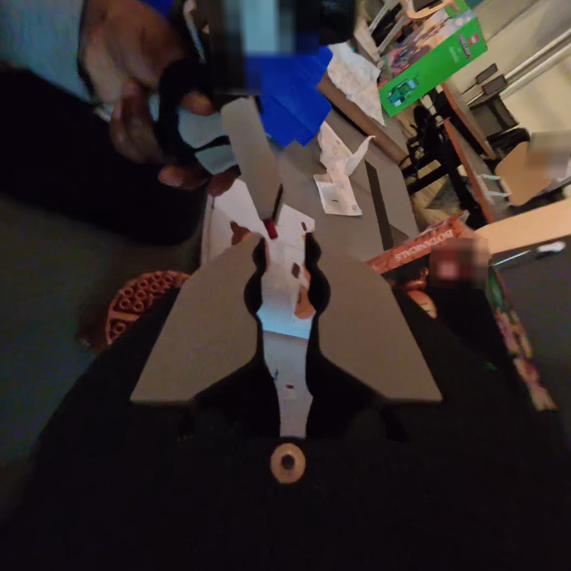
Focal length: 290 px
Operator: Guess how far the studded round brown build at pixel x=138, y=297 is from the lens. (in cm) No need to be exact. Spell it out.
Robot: Twenty centimetres
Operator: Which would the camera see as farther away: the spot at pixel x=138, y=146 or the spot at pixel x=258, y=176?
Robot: The spot at pixel x=138, y=146
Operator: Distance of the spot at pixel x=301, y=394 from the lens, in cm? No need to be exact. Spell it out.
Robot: Thirty-three centimetres
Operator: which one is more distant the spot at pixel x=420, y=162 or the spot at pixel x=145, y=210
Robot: The spot at pixel x=420, y=162
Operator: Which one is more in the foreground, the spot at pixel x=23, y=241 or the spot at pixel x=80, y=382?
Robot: The spot at pixel x=80, y=382
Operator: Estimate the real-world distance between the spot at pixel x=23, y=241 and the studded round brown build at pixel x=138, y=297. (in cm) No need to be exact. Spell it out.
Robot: Ten centimetres
